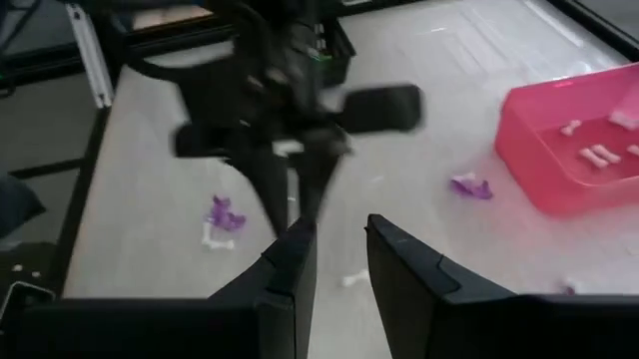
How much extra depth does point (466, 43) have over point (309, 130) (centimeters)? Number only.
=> 27.5
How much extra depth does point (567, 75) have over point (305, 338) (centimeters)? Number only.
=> 35.2
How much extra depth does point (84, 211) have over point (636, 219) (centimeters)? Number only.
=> 7.0
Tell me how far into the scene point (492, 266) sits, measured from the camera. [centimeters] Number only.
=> 29.0
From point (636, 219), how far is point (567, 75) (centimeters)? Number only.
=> 22.0
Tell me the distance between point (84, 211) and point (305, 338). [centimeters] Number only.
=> 39.7
